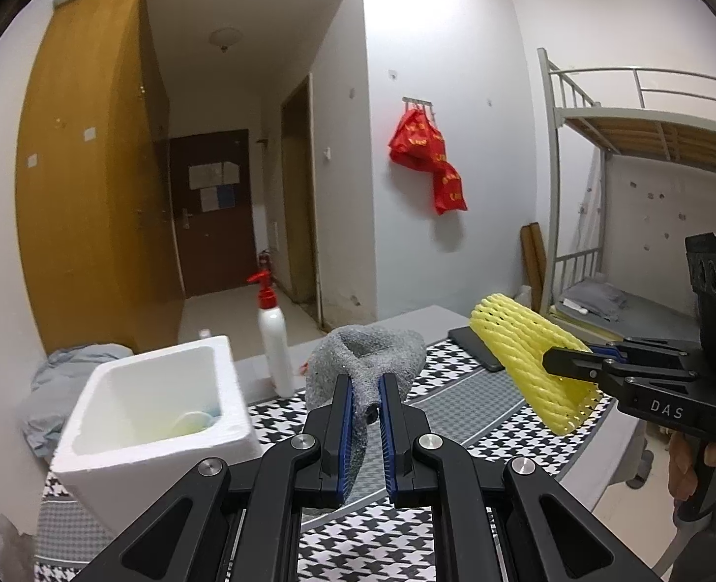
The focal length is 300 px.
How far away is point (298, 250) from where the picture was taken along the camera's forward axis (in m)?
2.94

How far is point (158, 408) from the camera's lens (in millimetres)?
274

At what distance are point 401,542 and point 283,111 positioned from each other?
309.7 centimetres

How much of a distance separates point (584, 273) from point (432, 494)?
7.205 ft

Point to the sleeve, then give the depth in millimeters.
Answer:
(525, 351), 182 millimeters

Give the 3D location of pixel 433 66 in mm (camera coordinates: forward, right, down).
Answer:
(1409, 442, -1352)

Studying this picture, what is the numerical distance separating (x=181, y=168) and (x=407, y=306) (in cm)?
323.0

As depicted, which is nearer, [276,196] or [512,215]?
[512,215]

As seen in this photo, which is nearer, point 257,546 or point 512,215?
point 257,546

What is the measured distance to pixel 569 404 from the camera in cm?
15.1

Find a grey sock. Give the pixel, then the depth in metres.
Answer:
[368,361], 0.130 metres

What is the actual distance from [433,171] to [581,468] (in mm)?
1549

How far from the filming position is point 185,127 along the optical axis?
2924 millimetres

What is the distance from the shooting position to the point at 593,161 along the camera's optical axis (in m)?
1.60

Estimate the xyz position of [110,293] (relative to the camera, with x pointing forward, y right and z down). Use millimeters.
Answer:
(1048, -1138, -5)

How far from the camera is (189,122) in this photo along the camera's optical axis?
2.92 m

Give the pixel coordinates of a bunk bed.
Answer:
(625, 117)

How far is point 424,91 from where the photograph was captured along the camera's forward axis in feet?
4.67

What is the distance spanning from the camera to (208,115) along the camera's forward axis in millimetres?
3015

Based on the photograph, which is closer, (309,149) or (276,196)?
(309,149)

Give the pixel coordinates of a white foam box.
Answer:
[156, 435]
